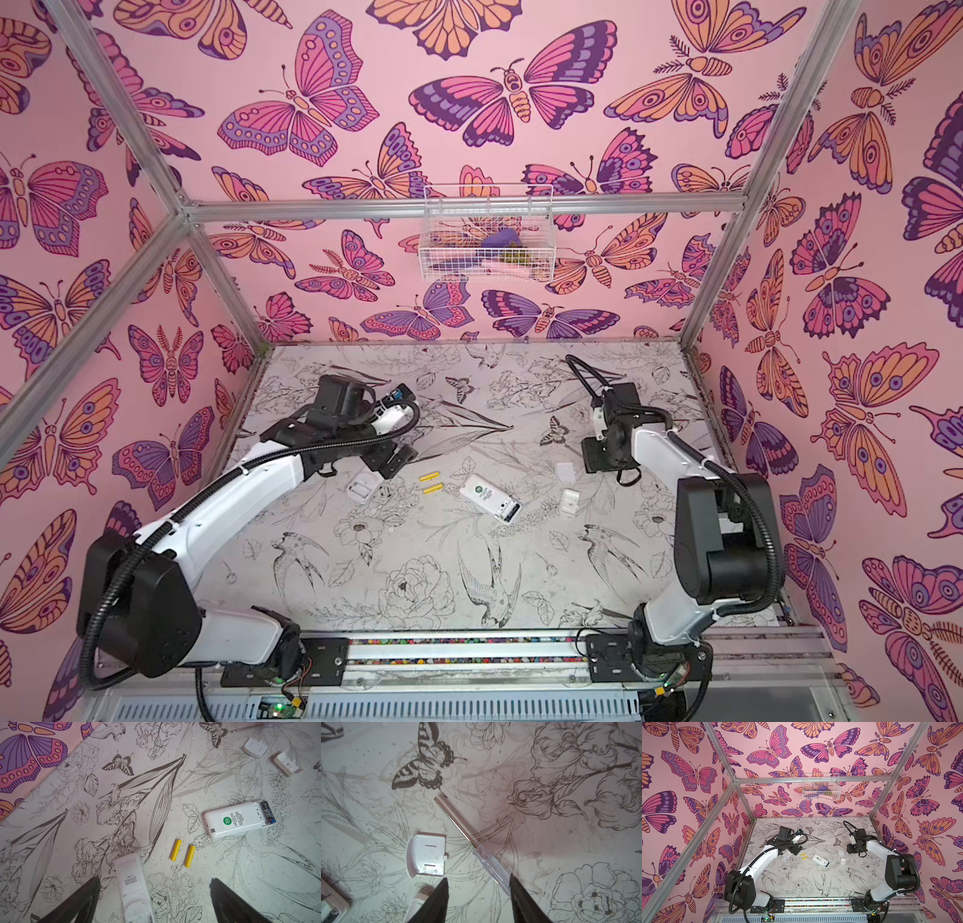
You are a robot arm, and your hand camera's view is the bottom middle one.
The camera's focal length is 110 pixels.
hmm, the screwdriver located at (488,867)... left of my hand or right? Answer: right
If we only count the gripper's forward direction, how far is the screwdriver located at (488,867) from the fingertips? (Unit: m) Answer: about 0.033 metres
